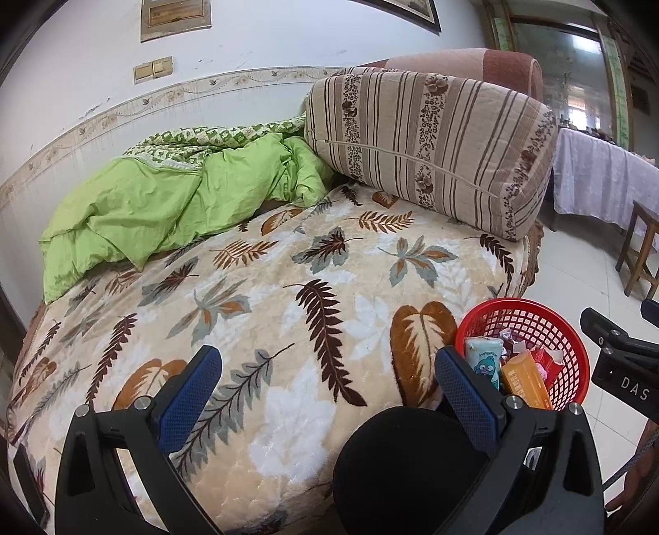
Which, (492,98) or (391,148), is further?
(391,148)

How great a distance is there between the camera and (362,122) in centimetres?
61.8

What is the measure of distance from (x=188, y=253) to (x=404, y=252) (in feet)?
1.737

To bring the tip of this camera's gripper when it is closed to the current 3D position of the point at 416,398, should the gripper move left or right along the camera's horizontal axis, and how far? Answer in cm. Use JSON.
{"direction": "right", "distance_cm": 9.9}

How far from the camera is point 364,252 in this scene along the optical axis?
1.587 ft

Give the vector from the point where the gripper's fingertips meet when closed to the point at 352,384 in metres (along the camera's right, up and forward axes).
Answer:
(0.026, -0.086, 0.129)

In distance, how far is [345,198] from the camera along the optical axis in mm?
745

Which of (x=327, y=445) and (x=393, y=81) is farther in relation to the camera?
(x=393, y=81)

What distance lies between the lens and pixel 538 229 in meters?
0.525

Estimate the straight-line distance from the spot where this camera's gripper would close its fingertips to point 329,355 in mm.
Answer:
171

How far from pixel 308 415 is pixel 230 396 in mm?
93

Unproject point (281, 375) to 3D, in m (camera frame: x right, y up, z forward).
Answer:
(-0.055, -0.116, 0.271)

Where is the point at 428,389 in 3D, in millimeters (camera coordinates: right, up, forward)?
(116, -133, 257)

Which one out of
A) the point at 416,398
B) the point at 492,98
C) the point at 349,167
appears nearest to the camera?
the point at 416,398

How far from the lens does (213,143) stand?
77.1 centimetres

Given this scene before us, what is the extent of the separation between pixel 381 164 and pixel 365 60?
1082 millimetres

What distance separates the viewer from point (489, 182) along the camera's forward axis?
408 mm

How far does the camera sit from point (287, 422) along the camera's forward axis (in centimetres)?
22.5

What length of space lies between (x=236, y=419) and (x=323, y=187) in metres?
0.702

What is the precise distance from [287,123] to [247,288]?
71.4 cm

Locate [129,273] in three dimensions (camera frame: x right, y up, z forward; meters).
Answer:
(-0.539, 0.002, 0.531)

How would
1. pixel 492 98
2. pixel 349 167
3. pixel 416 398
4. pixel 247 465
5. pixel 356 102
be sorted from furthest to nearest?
pixel 349 167 > pixel 356 102 > pixel 492 98 > pixel 416 398 > pixel 247 465

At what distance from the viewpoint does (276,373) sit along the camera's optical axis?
0.275 meters

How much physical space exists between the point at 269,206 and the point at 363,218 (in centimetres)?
34.3

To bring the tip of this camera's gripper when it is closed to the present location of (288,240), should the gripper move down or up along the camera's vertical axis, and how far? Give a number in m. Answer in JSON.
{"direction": "up", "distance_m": 0.111}

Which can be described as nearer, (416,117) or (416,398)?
(416,398)

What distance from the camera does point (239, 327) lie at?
35.2 centimetres
